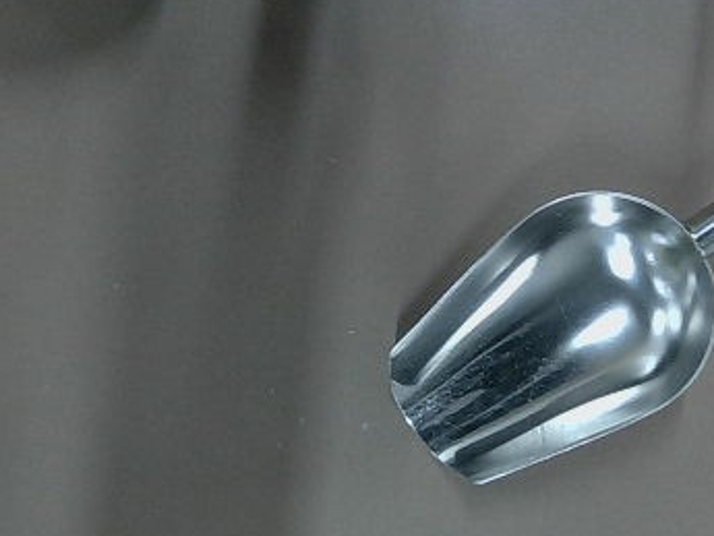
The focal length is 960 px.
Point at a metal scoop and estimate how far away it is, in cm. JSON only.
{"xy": [578, 328], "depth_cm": 40.9}
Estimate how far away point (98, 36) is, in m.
0.424
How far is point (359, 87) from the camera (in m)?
0.430
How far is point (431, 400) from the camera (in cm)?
42.0
